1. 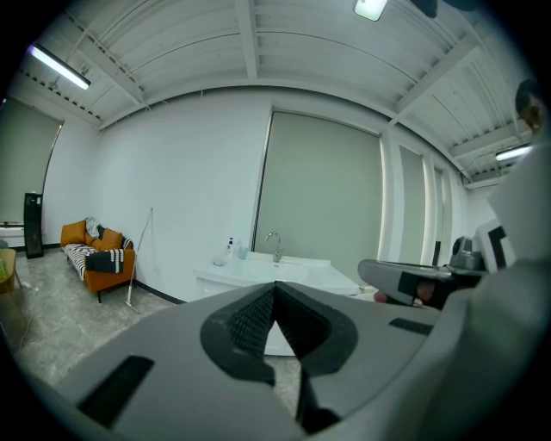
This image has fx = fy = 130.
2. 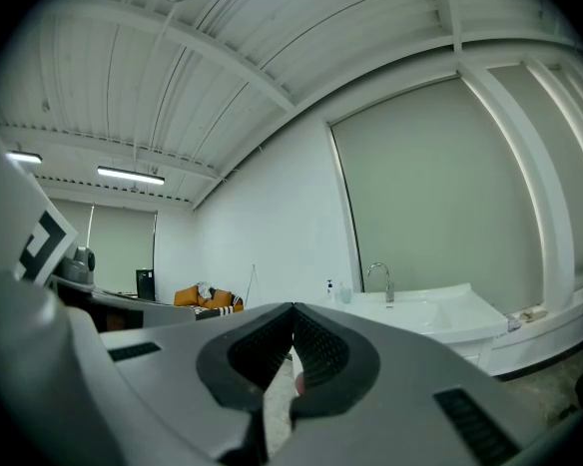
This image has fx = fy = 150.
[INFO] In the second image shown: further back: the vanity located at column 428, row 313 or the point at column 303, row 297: the point at column 303, row 297
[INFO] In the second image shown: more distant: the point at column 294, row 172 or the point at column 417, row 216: the point at column 294, row 172
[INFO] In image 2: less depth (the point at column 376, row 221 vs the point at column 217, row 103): the point at column 376, row 221
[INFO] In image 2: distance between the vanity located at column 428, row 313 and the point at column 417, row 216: 689 millimeters
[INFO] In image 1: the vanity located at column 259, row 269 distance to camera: 940 millimeters
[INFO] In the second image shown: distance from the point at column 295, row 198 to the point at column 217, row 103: 1470 millimeters
